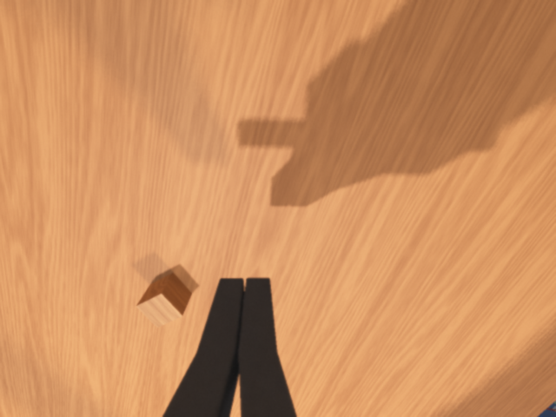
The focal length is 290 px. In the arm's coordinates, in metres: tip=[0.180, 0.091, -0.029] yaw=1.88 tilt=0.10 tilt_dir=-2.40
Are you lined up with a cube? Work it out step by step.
Cube: pixel (164, 300)
Where the gripper would land: (257, 227)
Offset right in the image ≈ -0.047 m
Offset up in the image ≈ -0.033 m
Image right, in the arm's axes = (cos(yaw), sin(yaw)) = (cos(1.88), sin(1.88)) = (-0.304, 0.953)
Image up, in the arm's axes = (-sin(yaw), cos(yaw)) = (-0.953, -0.304)
Move = offset right × image right + offset up × image up = -0.047 × (-0.304, 0.953) + (-0.033) × (-0.953, -0.304) = (0.046, -0.035) m
Target = tip + move = (0.180, 0.091) + (0.046, -0.035) = (0.226, 0.056) m
Length of the move = √(0.046² + (-0.035)²) = 0.058 m
Lined up (within 0.02 m)? 0.058 ≥ 0.02, so no
